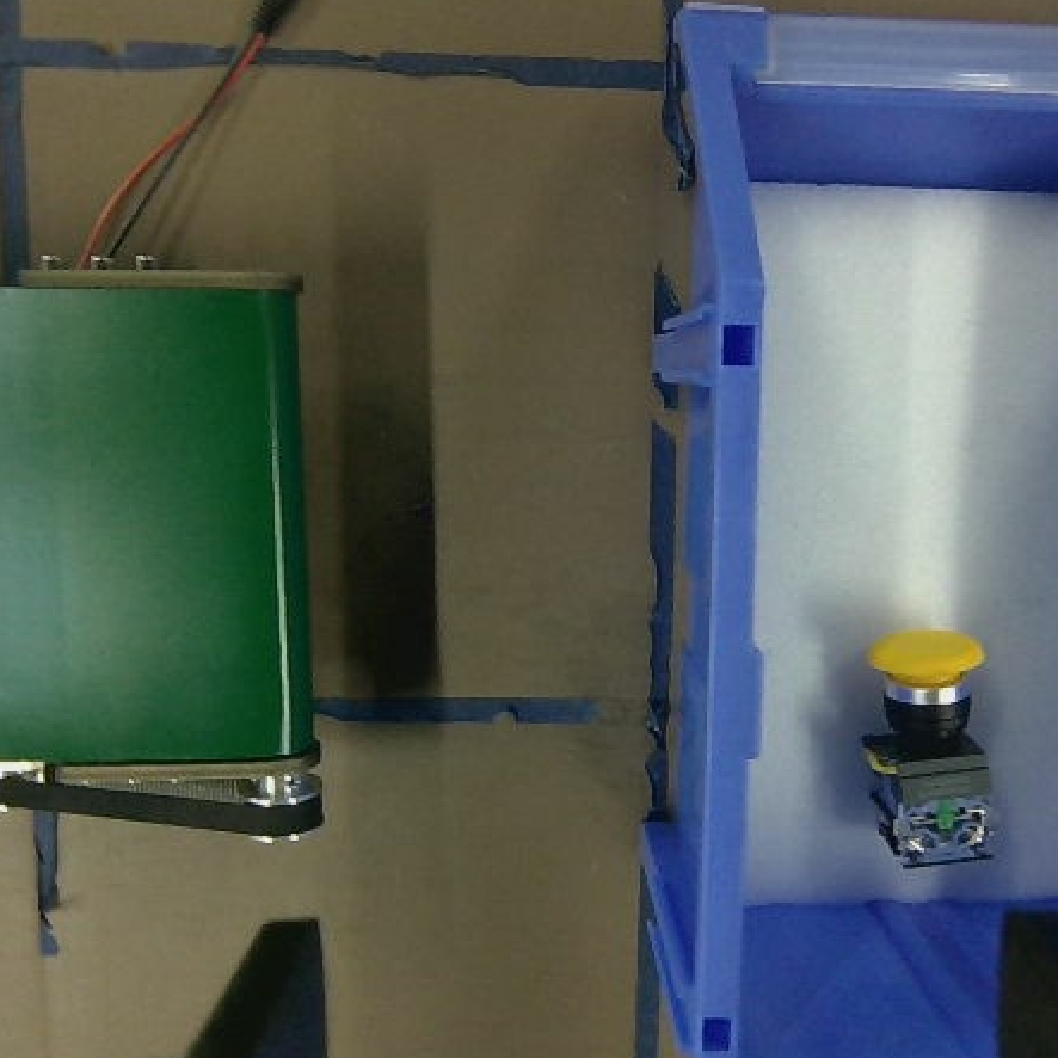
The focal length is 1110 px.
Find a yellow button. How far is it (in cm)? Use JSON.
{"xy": [927, 657], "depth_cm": 38.5}
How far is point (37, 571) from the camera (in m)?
0.356
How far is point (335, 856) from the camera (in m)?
0.445
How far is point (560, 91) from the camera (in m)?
0.404
